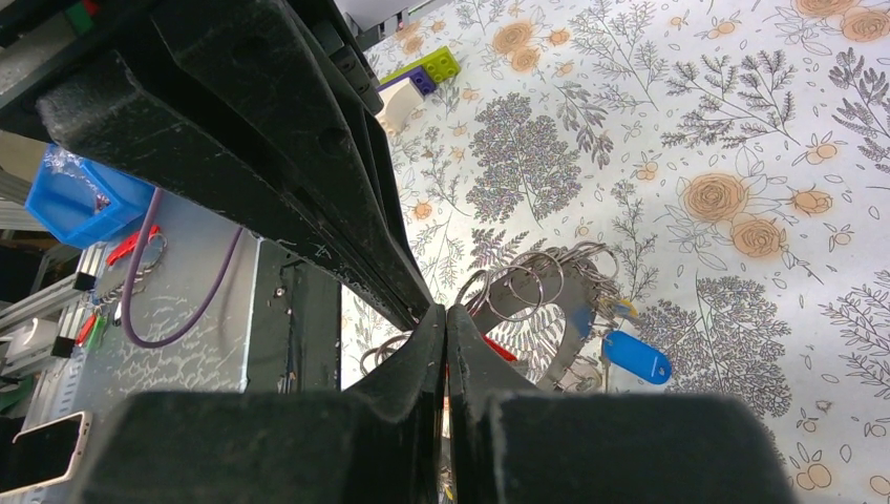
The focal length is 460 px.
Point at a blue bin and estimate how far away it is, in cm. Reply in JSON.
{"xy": [87, 200], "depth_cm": 74.7}
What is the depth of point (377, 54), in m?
0.594
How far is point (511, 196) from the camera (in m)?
0.404
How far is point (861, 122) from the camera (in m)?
0.295
